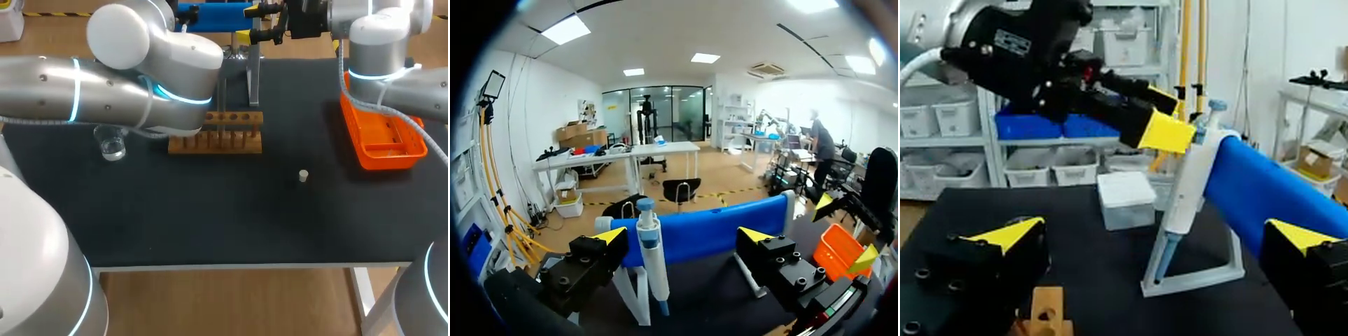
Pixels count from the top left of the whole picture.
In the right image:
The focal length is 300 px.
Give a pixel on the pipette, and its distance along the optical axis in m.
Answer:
[1183, 198], 0.305 m

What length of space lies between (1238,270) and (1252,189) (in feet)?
0.890

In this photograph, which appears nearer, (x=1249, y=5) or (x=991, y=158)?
(x=991, y=158)

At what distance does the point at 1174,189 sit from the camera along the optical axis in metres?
0.310

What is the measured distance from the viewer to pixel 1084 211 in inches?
26.40

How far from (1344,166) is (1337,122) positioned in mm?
547

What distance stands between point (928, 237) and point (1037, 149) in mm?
1705

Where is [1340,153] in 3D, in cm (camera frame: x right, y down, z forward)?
(189.7, -5.4, 220.2)

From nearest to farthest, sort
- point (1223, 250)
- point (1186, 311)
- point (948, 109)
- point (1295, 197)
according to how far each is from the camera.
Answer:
point (1295, 197), point (1186, 311), point (1223, 250), point (948, 109)

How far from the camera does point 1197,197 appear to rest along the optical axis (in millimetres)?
304

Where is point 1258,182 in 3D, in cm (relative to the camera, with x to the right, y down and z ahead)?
(10.5, 1.4, 22.4)

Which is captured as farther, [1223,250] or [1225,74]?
[1225,74]

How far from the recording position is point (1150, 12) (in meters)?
1.985

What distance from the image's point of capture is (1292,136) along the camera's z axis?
267.9cm

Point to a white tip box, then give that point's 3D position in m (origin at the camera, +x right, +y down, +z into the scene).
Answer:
(1125, 201), at (0.002, 0.064, 0.588)

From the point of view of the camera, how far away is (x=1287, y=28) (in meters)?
2.292

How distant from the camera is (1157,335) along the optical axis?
1.204 ft

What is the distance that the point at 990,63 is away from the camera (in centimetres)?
20.7

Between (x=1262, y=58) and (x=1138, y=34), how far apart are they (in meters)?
1.400
